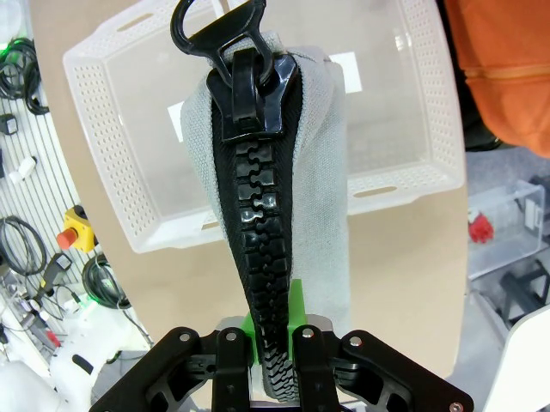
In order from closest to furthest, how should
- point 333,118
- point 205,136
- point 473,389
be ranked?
1. point 205,136
2. point 333,118
3. point 473,389

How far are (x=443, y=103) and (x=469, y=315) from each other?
1.675 metres

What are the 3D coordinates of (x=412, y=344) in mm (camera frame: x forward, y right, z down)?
(506, 248, 246)

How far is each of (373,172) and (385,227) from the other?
8.6 centimetres

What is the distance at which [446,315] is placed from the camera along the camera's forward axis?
1.562 ft

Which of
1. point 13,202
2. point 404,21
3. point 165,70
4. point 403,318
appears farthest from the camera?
point 13,202

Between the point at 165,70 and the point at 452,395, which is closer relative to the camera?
the point at 452,395

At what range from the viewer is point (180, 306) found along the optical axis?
514 mm

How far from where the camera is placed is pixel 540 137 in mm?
300

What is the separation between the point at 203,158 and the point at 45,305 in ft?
3.172

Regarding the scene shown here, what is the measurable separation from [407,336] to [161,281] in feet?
1.453

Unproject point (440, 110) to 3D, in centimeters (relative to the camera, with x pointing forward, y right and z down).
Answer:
(31.6, 18.8, -11.9)

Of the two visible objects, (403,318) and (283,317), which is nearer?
(283,317)

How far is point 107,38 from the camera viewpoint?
0.299m

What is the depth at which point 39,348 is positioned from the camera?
764mm

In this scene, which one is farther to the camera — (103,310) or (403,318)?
(103,310)

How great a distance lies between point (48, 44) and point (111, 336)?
63.5 cm

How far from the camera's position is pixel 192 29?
1.115 ft

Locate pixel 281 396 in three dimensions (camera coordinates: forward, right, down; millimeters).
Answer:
(121, 1, 81)

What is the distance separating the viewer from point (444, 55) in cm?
26.6

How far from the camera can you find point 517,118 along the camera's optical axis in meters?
0.311

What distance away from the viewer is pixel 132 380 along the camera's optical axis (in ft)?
0.250

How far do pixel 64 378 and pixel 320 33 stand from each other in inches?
29.50
